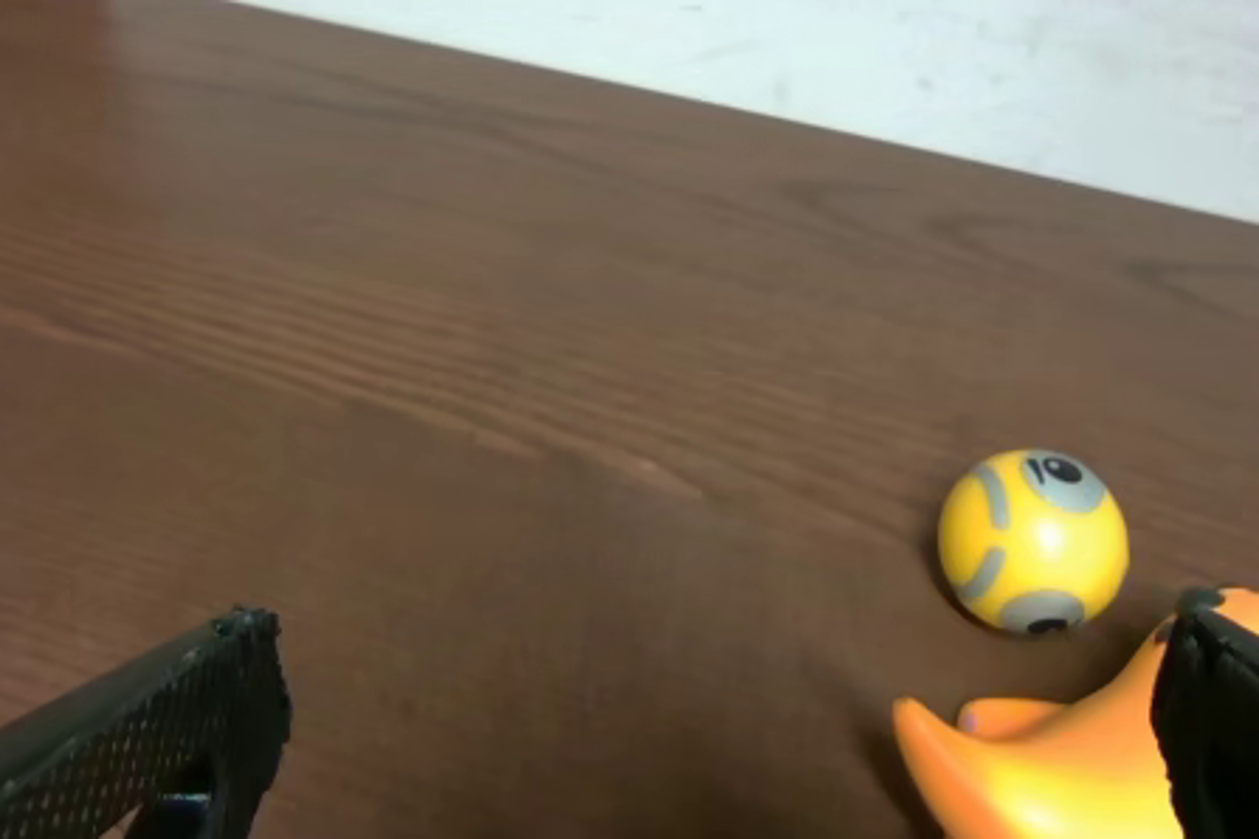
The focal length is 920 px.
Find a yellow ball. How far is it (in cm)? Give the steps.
Position in the image: (1029, 519)
Edges: (939, 541), (1125, 541)
Span in the image = 1125 − 939 = 186 px
Real span ≈ 5.6 cm
Distance = focal length × real span ÷ span in the image = 920 × 5.6 ÷ 186 = 27.7 cm
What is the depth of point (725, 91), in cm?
62.2
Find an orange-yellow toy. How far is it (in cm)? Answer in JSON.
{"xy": [1049, 772], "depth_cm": 20.2}
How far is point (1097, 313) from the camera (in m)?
0.474
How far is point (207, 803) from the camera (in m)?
0.085
